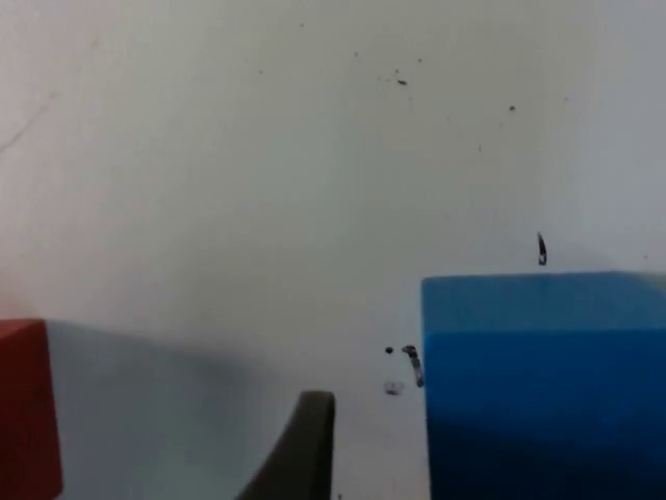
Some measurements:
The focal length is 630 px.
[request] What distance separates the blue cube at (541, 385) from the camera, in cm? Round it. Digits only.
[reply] 11
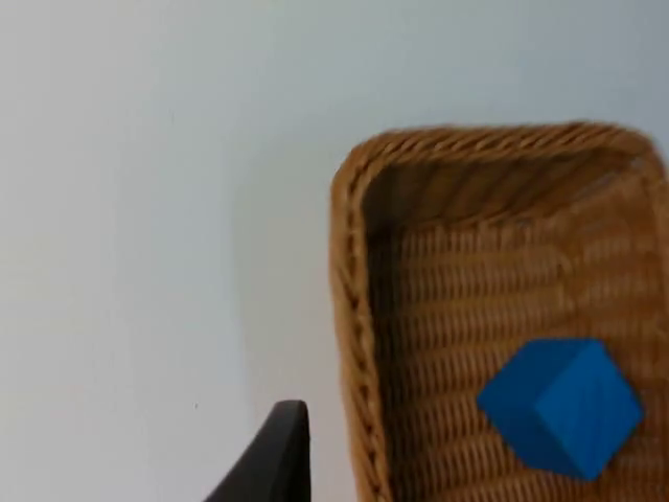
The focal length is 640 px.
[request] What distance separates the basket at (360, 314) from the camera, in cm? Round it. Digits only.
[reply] 28
